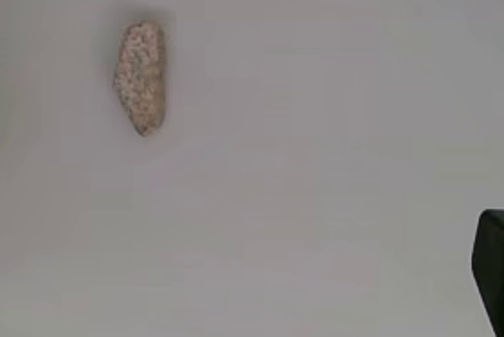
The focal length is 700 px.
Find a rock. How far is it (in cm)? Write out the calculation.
Location: (141, 65)
Edge pixels: (140, 22), (140, 134)
Size in the image = 134 - 22 = 112 px
Physical size ≈ 7.1 cm
Distance from the camera = focal length · physical size / size in the image = 700 · 7.1 / 112 = 44.4 cm
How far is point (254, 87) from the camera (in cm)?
46.5
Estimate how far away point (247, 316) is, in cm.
42.5
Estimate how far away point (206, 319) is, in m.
0.425
